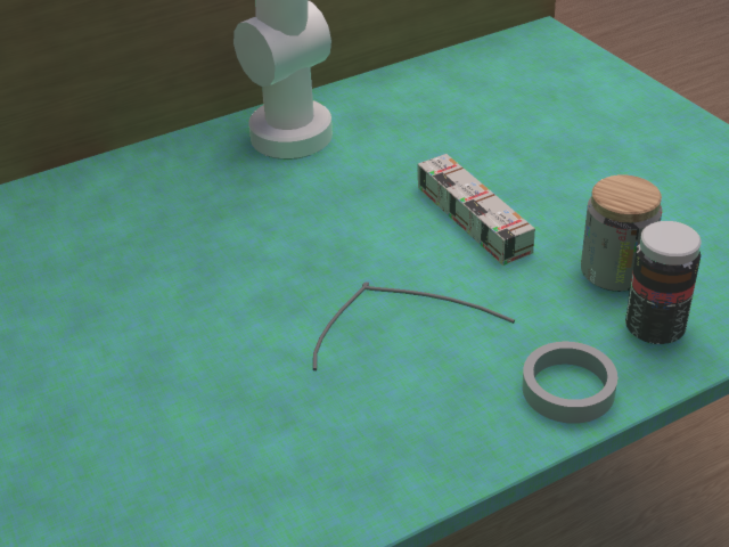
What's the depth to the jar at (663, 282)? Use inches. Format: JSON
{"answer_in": 43}
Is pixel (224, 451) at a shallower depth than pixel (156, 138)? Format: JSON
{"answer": true}
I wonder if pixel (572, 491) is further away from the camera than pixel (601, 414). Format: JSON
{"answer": true}
